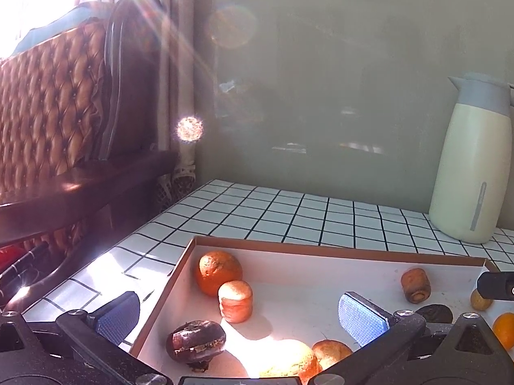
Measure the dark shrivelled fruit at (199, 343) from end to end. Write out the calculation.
True size ≈ 3.5 cm
Endpoints: (173, 330), (220, 354)
Size in the image = √((220 − 173)² + (354 − 330)²) = 53 px
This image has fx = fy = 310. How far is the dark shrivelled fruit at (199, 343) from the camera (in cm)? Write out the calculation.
Distance = focal length × true size / size in the image = 310 × 3.5 / 53 = 20.5 cm
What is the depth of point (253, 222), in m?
0.443
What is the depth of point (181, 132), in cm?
60.9
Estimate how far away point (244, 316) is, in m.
0.246
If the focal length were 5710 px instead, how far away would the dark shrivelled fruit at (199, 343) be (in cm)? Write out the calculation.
Distance = focal length × true size / size in the image = 5710 × 3.5 / 53 = 377.1 cm
